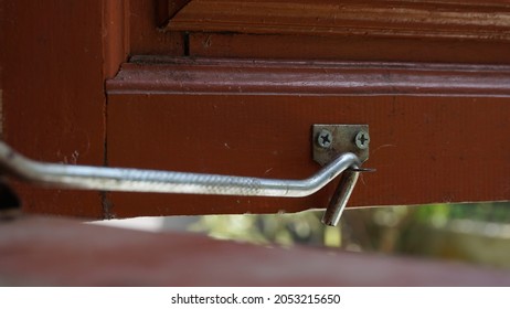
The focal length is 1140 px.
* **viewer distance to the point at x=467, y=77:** 643 millimetres
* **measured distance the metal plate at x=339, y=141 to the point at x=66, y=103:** 146 millimetres
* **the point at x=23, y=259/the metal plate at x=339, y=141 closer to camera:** the point at x=23, y=259
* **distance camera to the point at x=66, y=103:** 557 millimetres
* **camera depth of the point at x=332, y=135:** 604 millimetres
